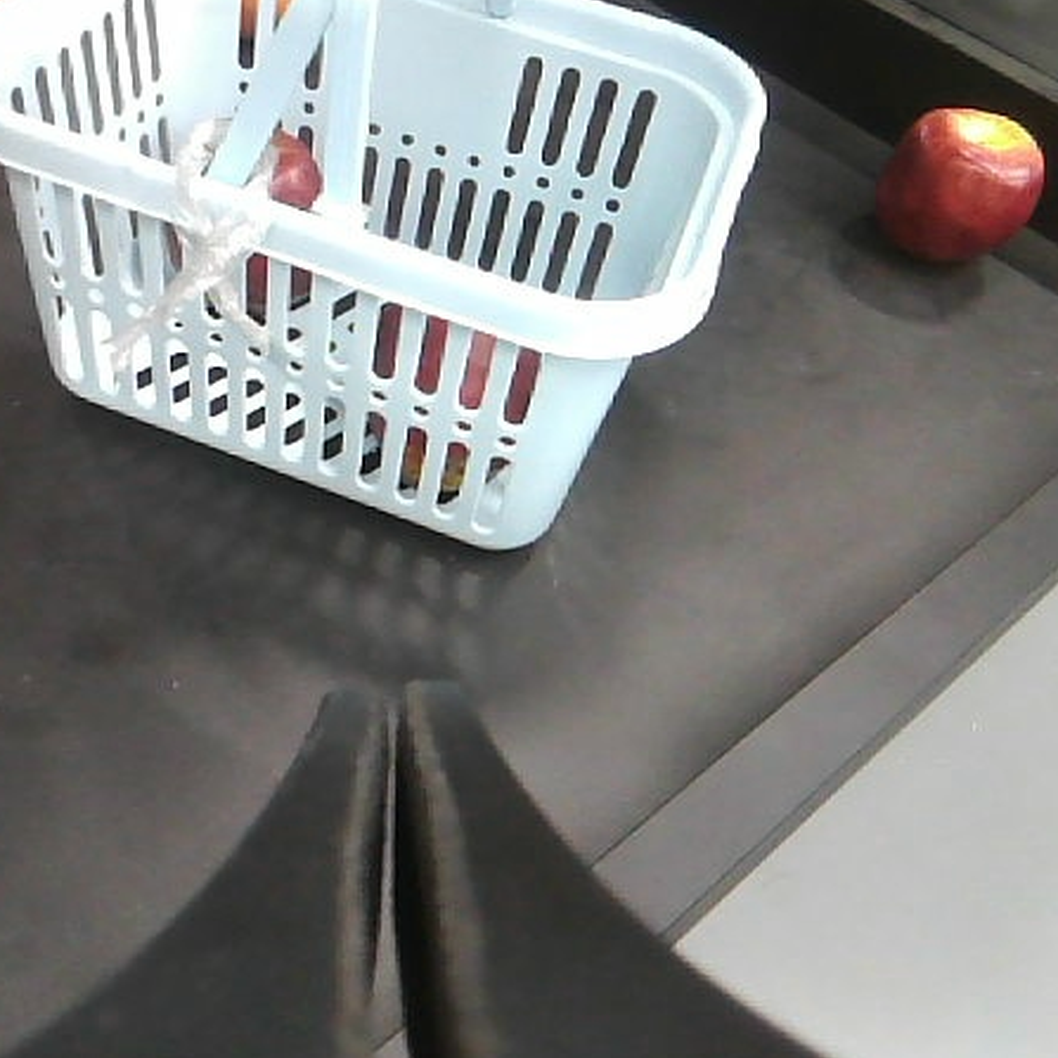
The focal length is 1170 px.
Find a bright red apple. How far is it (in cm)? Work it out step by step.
Position in the image: (959, 185)
Opposite edges: (959, 110), (959, 259)
Apparent size = 259 - 110 = 149 px
Real size: about 7.5 cm
Depth = focal length * real size / apparent size = 1170 * 7.5 / 149 = 58.9 cm
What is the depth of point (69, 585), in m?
0.43
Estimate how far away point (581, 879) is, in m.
0.08
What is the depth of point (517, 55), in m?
0.48
